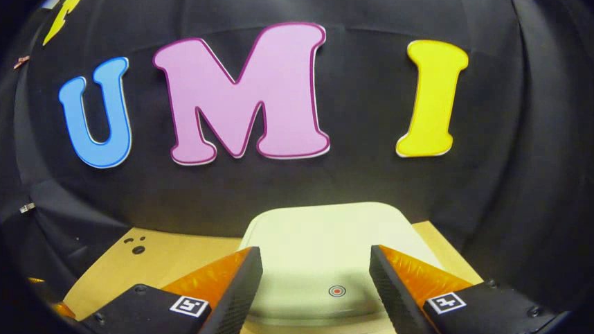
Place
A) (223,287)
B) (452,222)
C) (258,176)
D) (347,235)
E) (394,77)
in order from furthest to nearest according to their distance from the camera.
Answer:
(452,222), (258,176), (394,77), (347,235), (223,287)

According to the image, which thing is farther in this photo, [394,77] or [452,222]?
[452,222]

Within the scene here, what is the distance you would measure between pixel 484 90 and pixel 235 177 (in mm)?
649

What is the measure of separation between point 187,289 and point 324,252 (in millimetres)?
153

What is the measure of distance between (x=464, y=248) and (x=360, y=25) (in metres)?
0.898

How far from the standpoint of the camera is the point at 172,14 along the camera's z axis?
29.8 cm

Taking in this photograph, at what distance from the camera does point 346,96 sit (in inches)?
15.56

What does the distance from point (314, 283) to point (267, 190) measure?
1.176ft

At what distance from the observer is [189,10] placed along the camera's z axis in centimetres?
29.9

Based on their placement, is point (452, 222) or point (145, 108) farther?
point (452, 222)

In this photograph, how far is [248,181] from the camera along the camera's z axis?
50.0 centimetres

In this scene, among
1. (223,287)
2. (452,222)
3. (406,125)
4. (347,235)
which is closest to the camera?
(223,287)

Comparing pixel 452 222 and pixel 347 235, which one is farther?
pixel 452 222

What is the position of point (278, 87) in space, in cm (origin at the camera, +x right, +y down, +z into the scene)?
(-3.5, -16.4, 38.6)

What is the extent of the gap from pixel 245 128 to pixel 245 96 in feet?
0.236

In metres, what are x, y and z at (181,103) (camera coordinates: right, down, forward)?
(-0.239, -0.143, 0.396)

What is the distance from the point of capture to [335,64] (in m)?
0.363

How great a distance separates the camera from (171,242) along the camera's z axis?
639 mm

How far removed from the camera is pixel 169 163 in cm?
47.2

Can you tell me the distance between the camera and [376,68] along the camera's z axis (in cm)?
36.4

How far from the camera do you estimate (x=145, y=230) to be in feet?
2.305

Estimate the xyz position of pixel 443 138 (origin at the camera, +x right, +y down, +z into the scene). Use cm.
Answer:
(33.8, -7.1, 43.3)

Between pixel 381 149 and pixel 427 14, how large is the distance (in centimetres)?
36.0
